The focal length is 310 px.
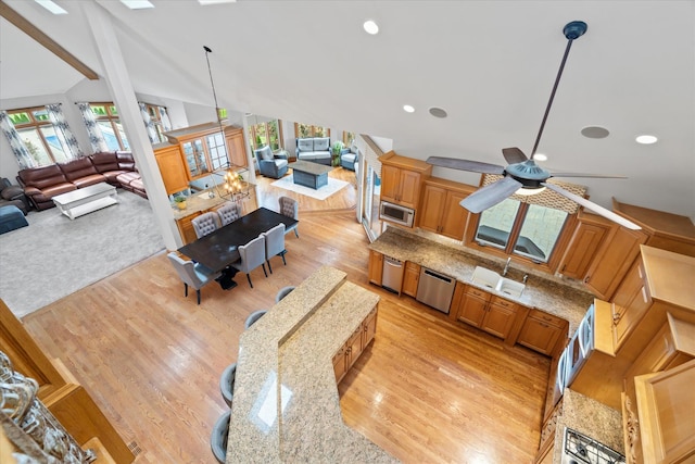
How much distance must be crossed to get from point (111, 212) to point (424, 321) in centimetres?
868

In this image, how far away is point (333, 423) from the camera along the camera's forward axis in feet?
9.65

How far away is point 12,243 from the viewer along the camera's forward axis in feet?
23.7

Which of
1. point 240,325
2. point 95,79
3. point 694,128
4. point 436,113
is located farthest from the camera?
point 95,79

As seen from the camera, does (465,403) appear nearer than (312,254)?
Yes

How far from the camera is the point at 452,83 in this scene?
2980 millimetres

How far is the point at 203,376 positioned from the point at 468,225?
459cm

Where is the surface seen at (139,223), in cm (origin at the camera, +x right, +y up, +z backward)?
(-534, 22, -806)

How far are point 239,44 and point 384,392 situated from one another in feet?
15.9

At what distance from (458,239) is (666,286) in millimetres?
2718

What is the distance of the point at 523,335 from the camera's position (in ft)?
15.7

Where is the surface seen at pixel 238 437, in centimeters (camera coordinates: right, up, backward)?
(-96, -180, -275)

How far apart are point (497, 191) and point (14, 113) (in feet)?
41.3

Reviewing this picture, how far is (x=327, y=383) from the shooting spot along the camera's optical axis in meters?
3.31

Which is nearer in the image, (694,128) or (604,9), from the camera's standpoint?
(604,9)

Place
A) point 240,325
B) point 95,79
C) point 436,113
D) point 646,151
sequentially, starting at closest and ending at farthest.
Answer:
point 646,151, point 436,113, point 240,325, point 95,79

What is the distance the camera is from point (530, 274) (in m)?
4.92

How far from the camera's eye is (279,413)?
9.68 feet

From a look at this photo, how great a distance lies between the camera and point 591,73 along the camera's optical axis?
2.28 meters

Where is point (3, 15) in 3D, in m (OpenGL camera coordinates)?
(-5.98, 3.76, -5.46)

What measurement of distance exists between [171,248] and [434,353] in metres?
5.86

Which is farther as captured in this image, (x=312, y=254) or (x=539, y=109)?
(x=312, y=254)

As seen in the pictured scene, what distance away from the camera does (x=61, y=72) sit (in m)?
7.90
